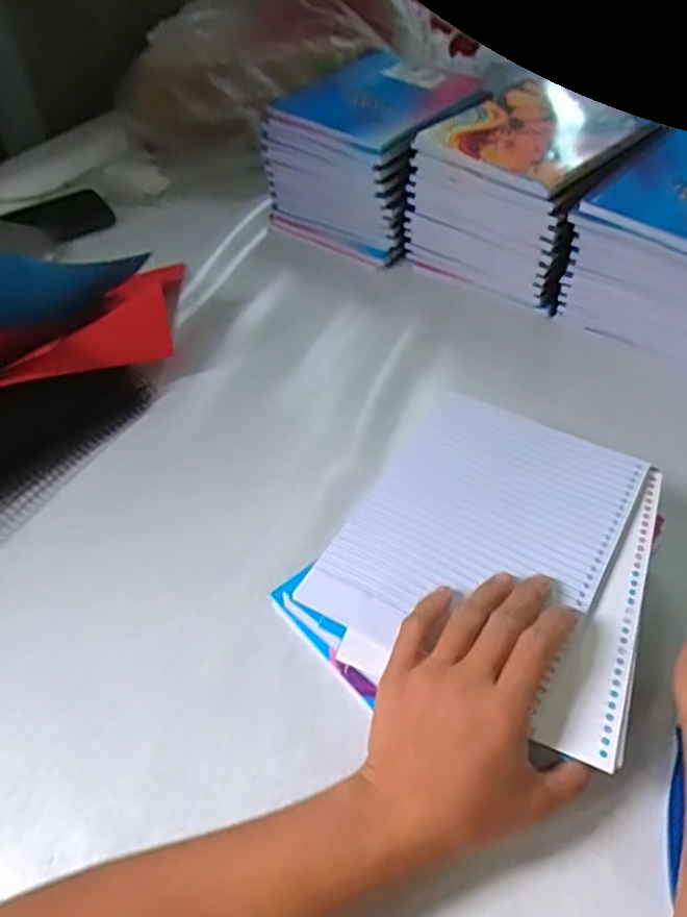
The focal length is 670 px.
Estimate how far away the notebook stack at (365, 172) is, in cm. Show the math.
Edges: (396, 57), (302, 237)
True span ≈ 22.0 cm
Apparent span = √((396 - 302)² + (237 - 57)²) = 203 px
Depth = focal length × true span / apparent span = 670 × 22.0 / 203 = 72.6 cm
